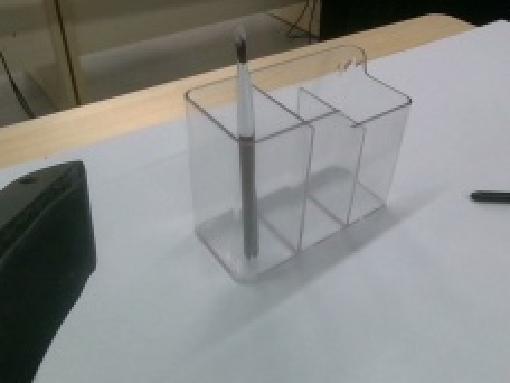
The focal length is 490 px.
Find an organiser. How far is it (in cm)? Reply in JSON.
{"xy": [332, 157], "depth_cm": 26.9}
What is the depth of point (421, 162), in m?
0.389
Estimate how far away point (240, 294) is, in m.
0.277
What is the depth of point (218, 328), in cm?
25.9
